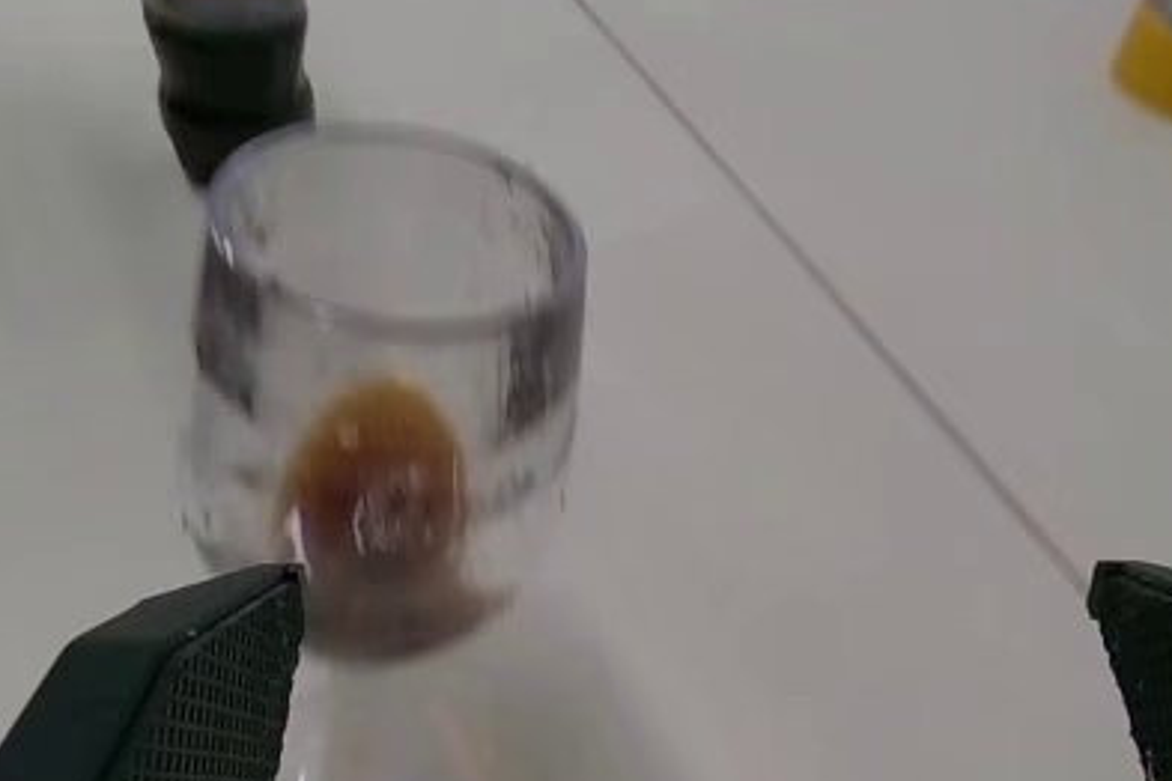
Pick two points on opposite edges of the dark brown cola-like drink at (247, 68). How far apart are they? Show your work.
Real span ≈ 4.9 cm
Edge pixels: (162, 83), (300, 59)
Apparent span = √((300 - 162)² + (83 - 59)²) = 140 px
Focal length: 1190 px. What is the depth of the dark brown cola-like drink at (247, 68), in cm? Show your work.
Distance from the camera = focal length · real span / apparent span = 1190 · 4.9 / 140 = 41.6 cm
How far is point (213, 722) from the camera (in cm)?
8.0
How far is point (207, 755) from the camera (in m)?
0.08
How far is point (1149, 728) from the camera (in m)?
0.10
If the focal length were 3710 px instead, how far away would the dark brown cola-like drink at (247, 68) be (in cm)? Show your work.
Distance from the camera = focal length · real span / apparent span = 3710 · 4.9 / 140 = 129.8 cm
